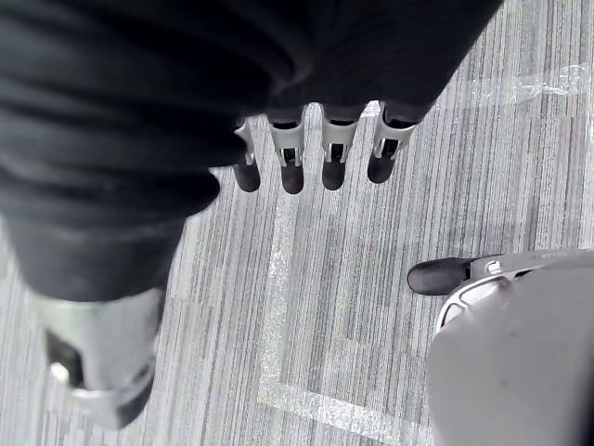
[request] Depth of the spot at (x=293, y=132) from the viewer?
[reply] 13.9 cm
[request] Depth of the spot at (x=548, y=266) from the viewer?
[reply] 18.1 cm
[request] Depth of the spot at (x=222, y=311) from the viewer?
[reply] 72.4 cm
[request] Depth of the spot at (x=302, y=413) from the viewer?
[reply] 62.2 cm
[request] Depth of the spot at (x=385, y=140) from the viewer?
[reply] 13.1 cm
